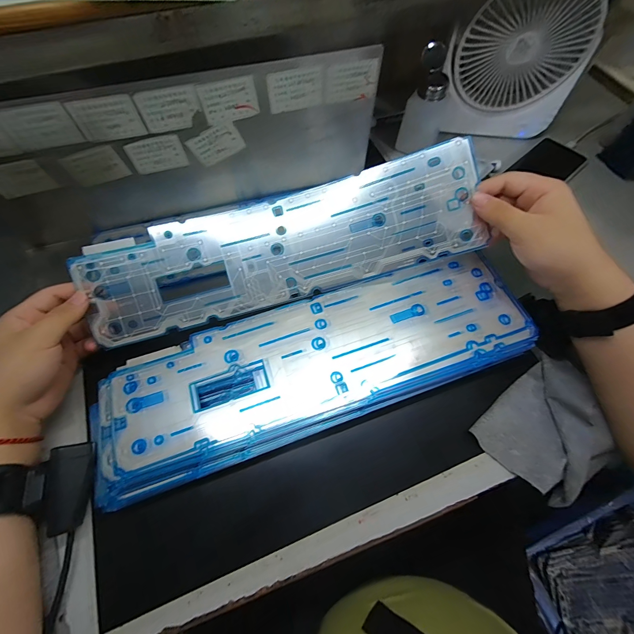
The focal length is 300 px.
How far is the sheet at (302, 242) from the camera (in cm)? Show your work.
Edges: (76, 285), (477, 171)
Actual size ~ 43.7 cm
Size in pixels = sqrt((477 - 76)**2 + (285 - 171)**2) = 417 px
Distance = focal length * actual size / size in pixels = 300 * 43.7 / 417 = 31.4 cm
